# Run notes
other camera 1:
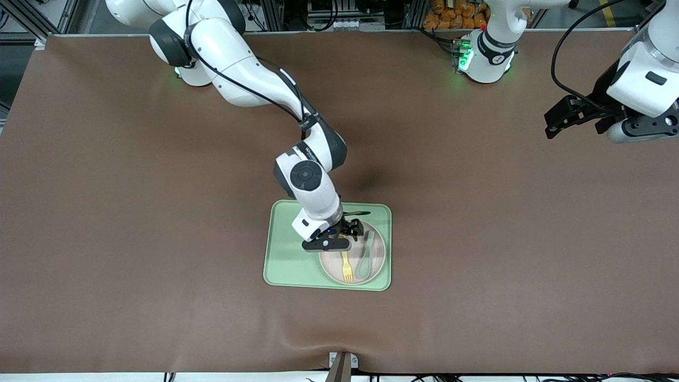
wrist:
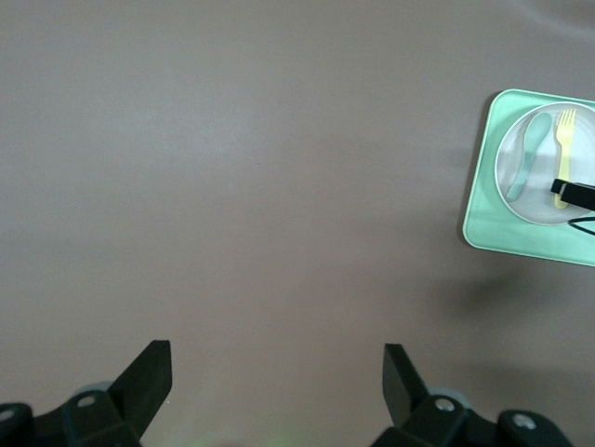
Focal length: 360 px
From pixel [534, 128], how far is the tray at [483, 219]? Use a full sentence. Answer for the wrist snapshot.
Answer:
The estimated distance from the tray at [483, 219] to pixel [534, 128] is 16.3 centimeters.
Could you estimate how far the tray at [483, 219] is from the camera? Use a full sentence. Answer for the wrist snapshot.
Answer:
The distance from the camera to the tray at [483, 219] comes out to 61.6 centimeters.
